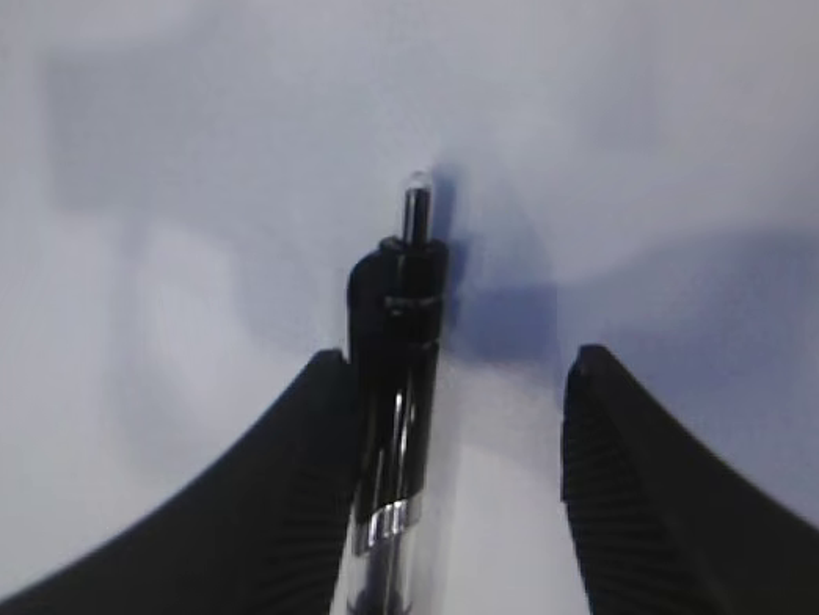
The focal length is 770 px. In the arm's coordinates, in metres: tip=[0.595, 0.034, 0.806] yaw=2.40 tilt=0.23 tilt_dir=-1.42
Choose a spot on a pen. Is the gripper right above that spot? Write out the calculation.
Pen: at (394, 443)
Going straight down, the gripper lands at: (463, 341)
Gap right in the picture ≈ -0.011 m
Gap up in the picture ≈ -0.014 m
Picture right, in the arm's axes = (cos(yaw), sin(yaw)) = (cos(2.40), sin(2.40)) = (-0.737, 0.675)
Picture up, in the arm's axes = (-sin(yaw), cos(yaw)) = (-0.675, -0.737)
Move = gap right · picture right + gap up · picture up = -0.011 · (-0.737, 0.675) + (-0.014) · (-0.675, -0.737) = (0.018, 0.003) m
New position = tip + move = (0.595, 0.034) + (0.018, 0.003) = (0.613, 0.037) m
Distance to move = √(0.018² + 0.003²) = 0.018 m
Lined up (within 0.02 m)? 0.018 < 0.02, so yes
